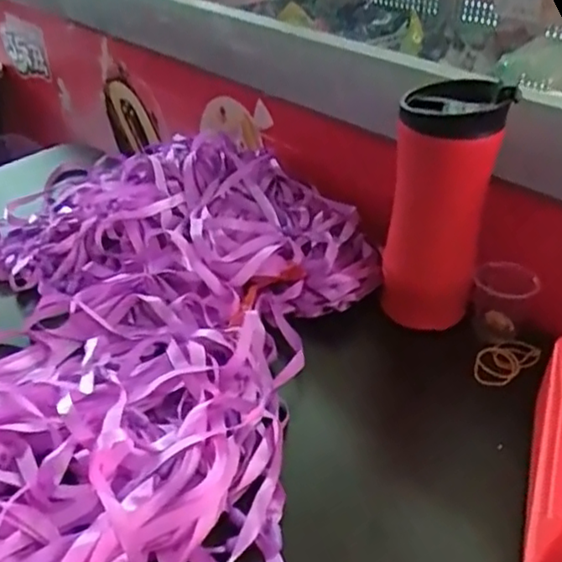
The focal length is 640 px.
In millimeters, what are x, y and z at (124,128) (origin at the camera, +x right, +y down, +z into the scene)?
(-264, -257, 1086)

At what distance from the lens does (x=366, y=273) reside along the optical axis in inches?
22.08

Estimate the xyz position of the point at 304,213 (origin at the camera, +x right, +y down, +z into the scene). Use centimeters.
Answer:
(2.2, -6.3, 60.2)

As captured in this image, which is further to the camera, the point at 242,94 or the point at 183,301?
the point at 242,94

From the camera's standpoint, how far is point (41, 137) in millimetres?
1300

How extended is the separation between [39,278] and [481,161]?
1.305 ft

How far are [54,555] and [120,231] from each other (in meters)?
0.317

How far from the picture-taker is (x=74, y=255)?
1.954 feet

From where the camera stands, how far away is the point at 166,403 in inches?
17.51

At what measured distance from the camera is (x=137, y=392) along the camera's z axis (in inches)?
17.68

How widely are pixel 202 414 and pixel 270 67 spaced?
66.7cm

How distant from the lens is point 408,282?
0.520 meters

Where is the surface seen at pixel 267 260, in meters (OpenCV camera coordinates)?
(-0.011, -0.017, 0.542)

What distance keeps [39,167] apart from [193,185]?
269 mm

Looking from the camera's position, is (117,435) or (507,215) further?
(507,215)

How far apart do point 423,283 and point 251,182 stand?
216 millimetres

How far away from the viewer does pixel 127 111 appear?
102.3 centimetres

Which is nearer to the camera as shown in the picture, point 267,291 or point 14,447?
point 14,447

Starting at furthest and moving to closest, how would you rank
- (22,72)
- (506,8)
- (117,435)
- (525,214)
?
(506,8) > (22,72) > (525,214) > (117,435)

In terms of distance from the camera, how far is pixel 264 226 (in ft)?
1.881

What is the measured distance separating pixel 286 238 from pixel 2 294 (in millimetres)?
261

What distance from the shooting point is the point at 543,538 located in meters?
0.338

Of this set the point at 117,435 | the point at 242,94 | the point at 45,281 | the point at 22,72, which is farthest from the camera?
the point at 22,72
